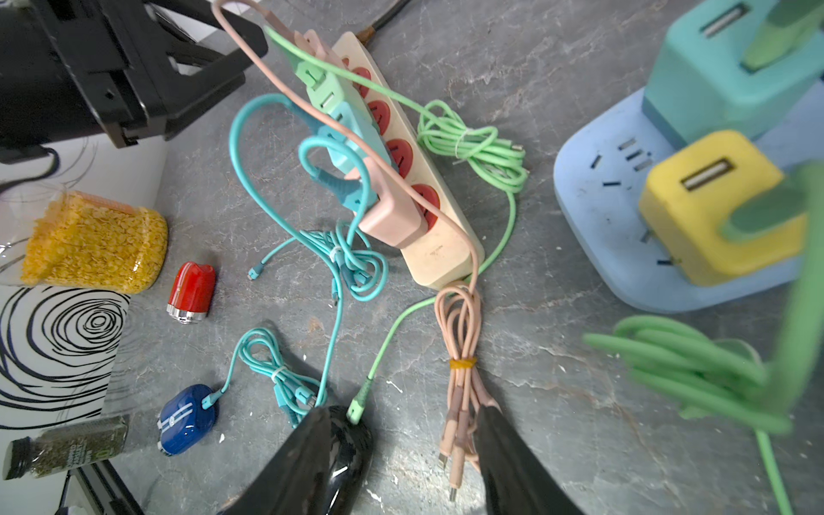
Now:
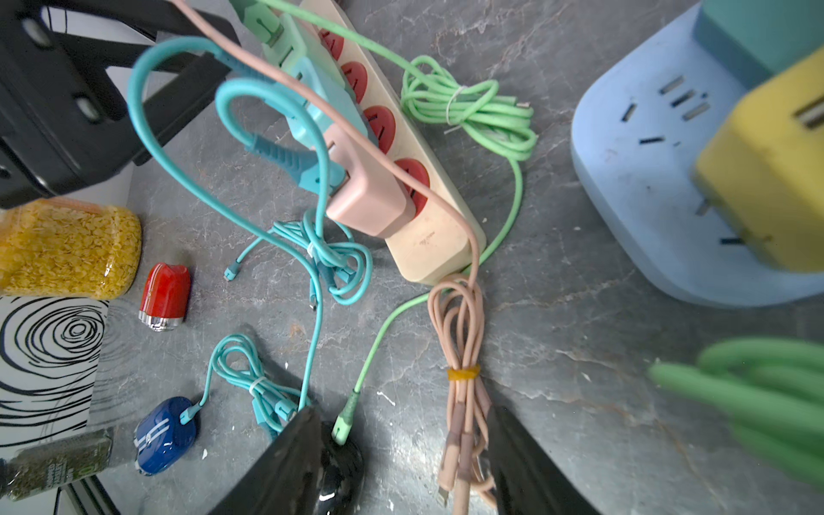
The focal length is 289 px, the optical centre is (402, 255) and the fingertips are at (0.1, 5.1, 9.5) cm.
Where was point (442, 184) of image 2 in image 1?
[449, 206]
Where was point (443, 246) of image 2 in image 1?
[449, 257]
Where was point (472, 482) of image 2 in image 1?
[466, 452]
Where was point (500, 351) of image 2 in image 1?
[493, 346]
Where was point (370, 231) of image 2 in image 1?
[390, 242]
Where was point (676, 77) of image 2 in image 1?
[630, 138]
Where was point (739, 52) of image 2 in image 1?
[668, 127]
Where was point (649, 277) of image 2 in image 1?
[611, 289]
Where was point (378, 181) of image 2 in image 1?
[401, 203]
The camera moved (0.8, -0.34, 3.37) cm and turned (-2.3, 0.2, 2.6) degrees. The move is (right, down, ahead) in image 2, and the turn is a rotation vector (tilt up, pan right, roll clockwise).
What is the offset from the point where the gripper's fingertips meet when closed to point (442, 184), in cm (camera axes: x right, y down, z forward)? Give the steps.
In image 1: (449, 206)
Lens distortion: small
With the camera's turn undone = (449, 206) rotated by (2.3, -0.2, -2.6) degrees = (446, 192)
Disparity in y = 192 − 184 = 8 px, too small to triangulate
Depth by eye ≈ 15.3 cm
Right of the camera ≈ 2.1 cm
Down from the camera ≈ -3.5 cm
From the fingertips = (right, down, depth) − fingertips = (2.1, -3.5, 15.3) − (0.1, 5.1, 9.5) = (2.0, -8.6, 5.8) cm
Would the fingertips close on that exact spot? no
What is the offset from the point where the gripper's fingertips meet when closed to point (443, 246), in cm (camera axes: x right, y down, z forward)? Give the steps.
In image 1: (449, 257)
Lens distortion: small
With the camera's turn undone = (449, 257) rotated by (2.3, -0.2, -2.6) degrees = (448, 243)
Disparity in x = 448 − 443 = 5 px, too small to triangulate
Depth by eye ≈ 15.0 cm
Right of the camera = (x − centre x) × depth / focal length = (443 − 402) × 15.0 / 289 = 2.1 cm
Down from the camera = (y − centre y) × depth / focal length = (246 − 255) × 15.0 / 289 = -0.5 cm
From the fingertips = (right, down, depth) − fingertips = (2.1, -0.5, 15.0) − (0.1, 5.1, 9.5) = (2.0, -5.6, 5.5) cm
Would the fingertips close on that exact spot? no
